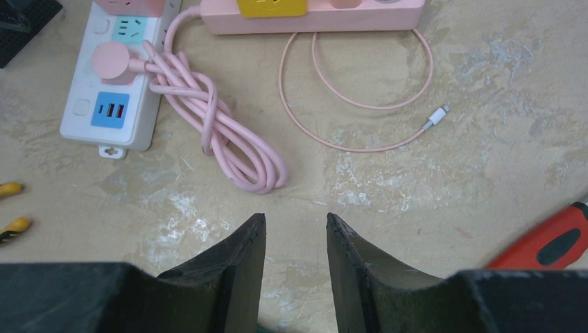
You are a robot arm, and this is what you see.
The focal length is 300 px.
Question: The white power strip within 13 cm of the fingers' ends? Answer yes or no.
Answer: no

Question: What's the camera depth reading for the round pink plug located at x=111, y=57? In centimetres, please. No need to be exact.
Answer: The round pink plug located at x=111, y=57 sits about 27 cm away.

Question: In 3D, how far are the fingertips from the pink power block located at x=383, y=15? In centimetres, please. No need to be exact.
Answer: It measures 21 cm.

